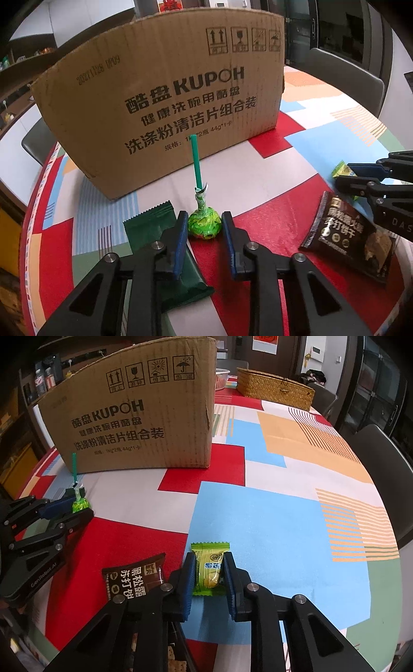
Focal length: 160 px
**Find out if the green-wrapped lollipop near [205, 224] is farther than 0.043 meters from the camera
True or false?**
True.

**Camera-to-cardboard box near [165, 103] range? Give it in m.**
Somewhere near 0.111 meters.

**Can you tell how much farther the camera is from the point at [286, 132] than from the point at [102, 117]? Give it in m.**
0.098 meters, approximately.

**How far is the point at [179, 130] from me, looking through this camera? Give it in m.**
Its depth is about 0.135 meters.

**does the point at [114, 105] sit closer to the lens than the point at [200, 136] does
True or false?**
True.

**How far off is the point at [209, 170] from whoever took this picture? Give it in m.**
Roughly 0.168 meters.

